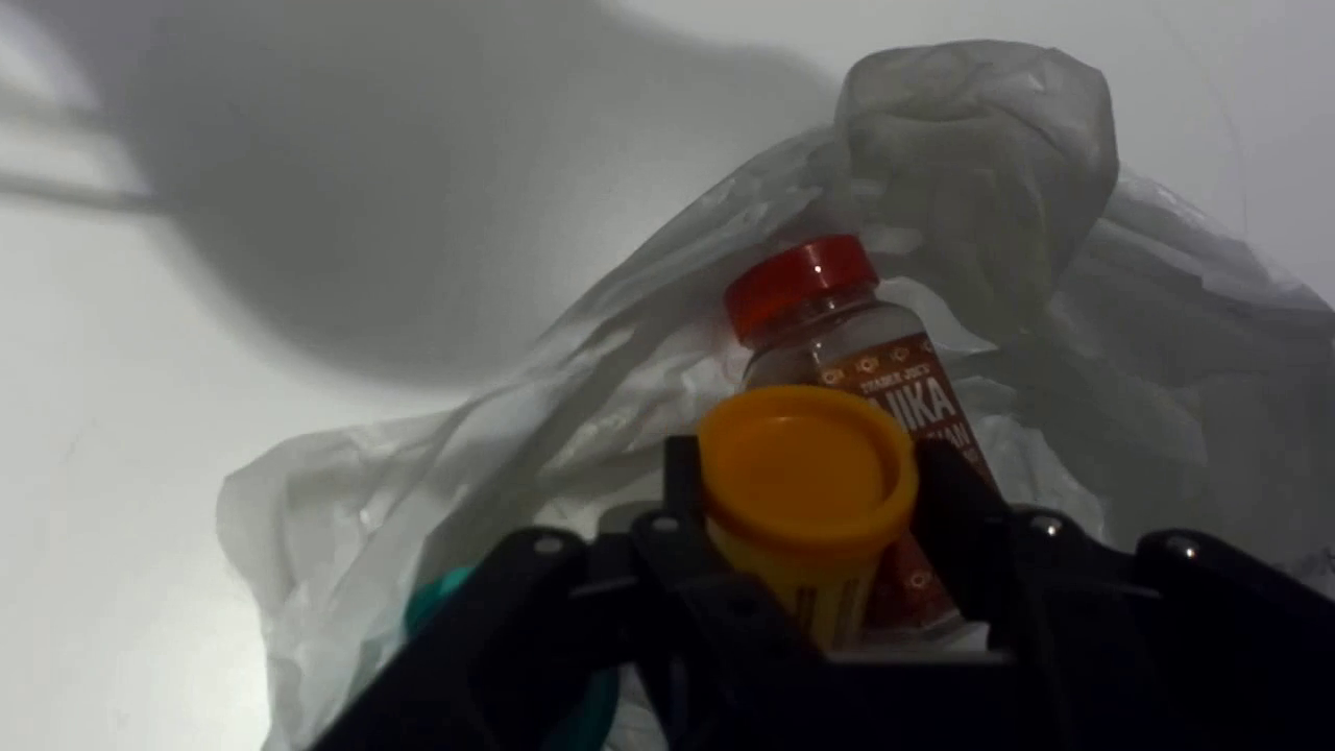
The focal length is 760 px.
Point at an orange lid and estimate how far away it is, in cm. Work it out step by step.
Position in the image: (808, 470)
Endpoints: (702, 471), (917, 471)
Size in the image = 917 − 702 = 215 px
True size ≈ 4.3 cm
Distance = focal length × true size ÷ size in the image = 760 × 4.3 ÷ 215 = 15.2 cm
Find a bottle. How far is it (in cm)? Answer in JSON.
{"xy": [836, 340], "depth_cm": 18.7}
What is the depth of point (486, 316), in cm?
23.0
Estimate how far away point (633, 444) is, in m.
0.215
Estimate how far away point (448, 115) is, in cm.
24.2
